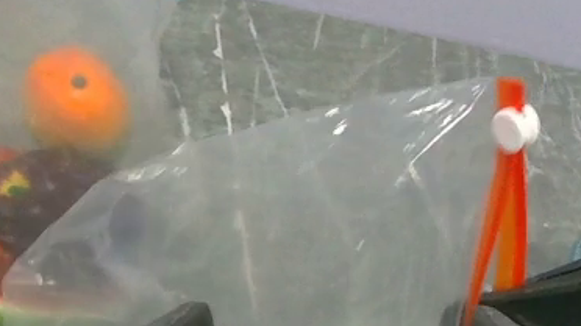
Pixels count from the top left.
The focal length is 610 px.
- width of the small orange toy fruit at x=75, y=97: 2.3 in
